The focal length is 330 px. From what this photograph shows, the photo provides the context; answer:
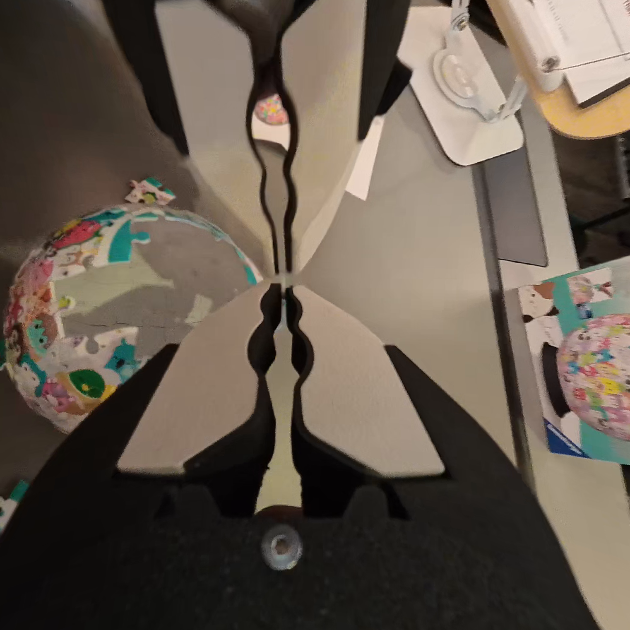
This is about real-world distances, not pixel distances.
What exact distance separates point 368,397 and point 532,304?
41.6 cm

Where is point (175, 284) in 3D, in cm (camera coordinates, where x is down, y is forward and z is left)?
(-1.3, 13.0, 5.7)

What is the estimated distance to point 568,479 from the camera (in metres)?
0.402

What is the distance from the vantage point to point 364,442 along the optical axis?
2.73 inches

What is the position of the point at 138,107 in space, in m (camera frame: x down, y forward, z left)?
(-0.177, 0.271, 0.150)

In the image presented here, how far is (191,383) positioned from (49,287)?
0.283 ft

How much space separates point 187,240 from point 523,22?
0.353 meters

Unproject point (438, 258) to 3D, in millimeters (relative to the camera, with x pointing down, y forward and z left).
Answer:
(-64, 389, -137)

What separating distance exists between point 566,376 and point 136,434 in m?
0.444

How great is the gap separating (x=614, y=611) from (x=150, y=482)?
56.1 centimetres

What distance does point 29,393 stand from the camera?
0.412ft

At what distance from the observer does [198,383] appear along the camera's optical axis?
7.9 cm

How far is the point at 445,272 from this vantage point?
388mm

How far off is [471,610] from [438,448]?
0.090 ft

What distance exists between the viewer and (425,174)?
409 mm

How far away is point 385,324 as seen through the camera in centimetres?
33.8

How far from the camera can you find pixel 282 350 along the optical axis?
28.3 centimetres

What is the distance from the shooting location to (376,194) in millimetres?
368
